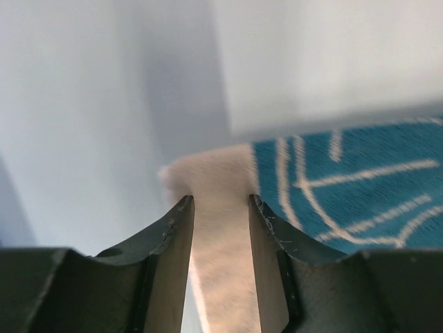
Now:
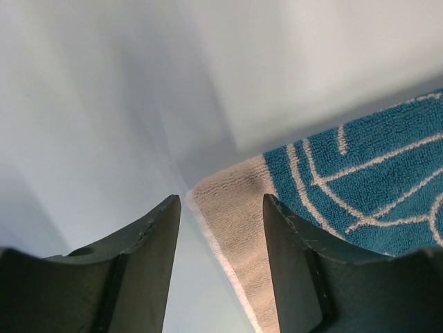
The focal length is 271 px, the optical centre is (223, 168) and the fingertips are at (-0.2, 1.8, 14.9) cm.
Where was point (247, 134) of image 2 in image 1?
[240, 117]
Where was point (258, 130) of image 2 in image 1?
[253, 116]
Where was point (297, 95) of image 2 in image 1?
[298, 86]
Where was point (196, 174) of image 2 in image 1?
[176, 149]
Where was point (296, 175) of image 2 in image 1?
[282, 173]
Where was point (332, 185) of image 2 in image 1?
[316, 191]
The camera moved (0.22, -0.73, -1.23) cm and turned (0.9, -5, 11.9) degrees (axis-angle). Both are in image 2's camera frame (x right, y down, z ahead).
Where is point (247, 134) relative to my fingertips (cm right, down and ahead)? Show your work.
In image 1: (240, 117)
Lens distortion: small
With the camera's turn undone = (240, 117) rotated by (-0.9, 5, -11.9) degrees = (253, 116)
Shift in y = 116 - 134 = -18 px
Pixels from centre = 116 - 168 = -52 px
Depth = (focal length * move down - pixels from centre * move ahead) / shift = (271 * (-0.73) - (-52) * (-1.23)) / (-18) = (-197.83 - 63.96) / (-18) = -261.79 / (-18) = 14.5 cm
Right of the camera = (x - centre x) * depth / focal length = (247 - 223) * 14.5 / 271 = 1.3 cm
Down from the camera = (y - centre y) * depth / focal length = (134 - 168) * 14.5 / 271 = -1.8 cm
From the fingertips = (right, down, depth) - fingertips = (1.3, -1.8, 14.5) - (-0.2, 1.8, 14.9) = (1.5, -3.6, -0.4) cm
Between the fingers? no
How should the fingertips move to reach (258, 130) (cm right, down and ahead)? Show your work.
In image 1: (253, 116)
Lens distortion: small
With the camera's turn undone = (253, 116) rotated by (-0.9, 5, -11.9) degrees = (266, 112)
Shift in y = 112 - 130 = -18 px
Pixels from centre = 112 - 168 = -56 px
Depth = (focal length * move down - pixels from centre * move ahead) / shift = (271 * (-0.73) - (-56) * (-1.23)) / (-18) = (-197.83 - 68.88) / (-18) = -266.71 / (-18) = 14.8 cm
Right of the camera = (x - centre x) * depth / focal length = (258 - 223) * 14.8 / 271 = 1.9 cm
Down from the camera = (y - centre y) * depth / focal length = (130 - 168) * 14.8 / 271 = -2.1 cm
From the fingertips = (right, down, depth) - fingertips = (1.9, -2.1, 14.8) - (-0.2, 1.8, 14.9) = (2.1, -3.9, -0.1) cm
Between the fingers? no
